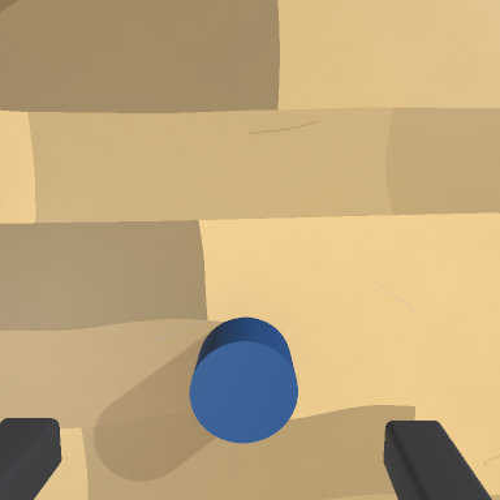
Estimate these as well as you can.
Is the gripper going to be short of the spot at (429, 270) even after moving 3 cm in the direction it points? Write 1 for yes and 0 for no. 1
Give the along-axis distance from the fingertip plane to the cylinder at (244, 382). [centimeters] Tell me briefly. 2.8 cm in the pointing direction.
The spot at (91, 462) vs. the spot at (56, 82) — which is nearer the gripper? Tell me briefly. That's the spot at (91, 462).
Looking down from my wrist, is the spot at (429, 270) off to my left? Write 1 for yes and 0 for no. 0
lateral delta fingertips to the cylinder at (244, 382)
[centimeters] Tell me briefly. 0.3 cm right.
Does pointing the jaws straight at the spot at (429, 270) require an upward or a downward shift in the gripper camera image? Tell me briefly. Move the hand up.
